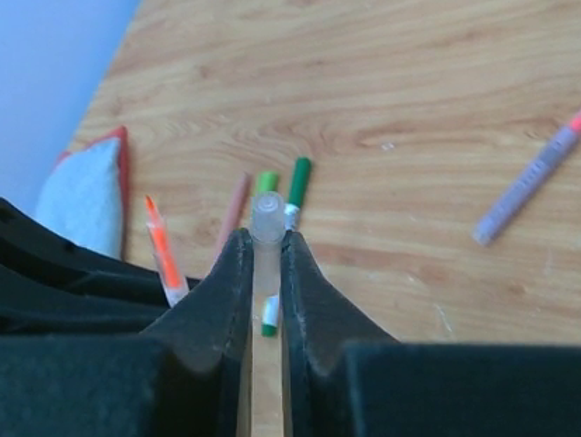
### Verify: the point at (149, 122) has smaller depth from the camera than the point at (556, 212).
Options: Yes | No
No

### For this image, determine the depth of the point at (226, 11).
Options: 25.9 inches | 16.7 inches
25.9 inches

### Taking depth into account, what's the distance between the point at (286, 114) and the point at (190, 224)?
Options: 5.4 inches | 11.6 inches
5.4 inches

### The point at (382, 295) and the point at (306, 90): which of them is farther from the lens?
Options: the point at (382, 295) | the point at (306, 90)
the point at (306, 90)

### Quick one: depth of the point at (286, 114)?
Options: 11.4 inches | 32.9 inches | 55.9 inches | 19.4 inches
19.4 inches

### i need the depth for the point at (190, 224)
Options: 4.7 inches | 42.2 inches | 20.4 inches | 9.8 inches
20.4 inches

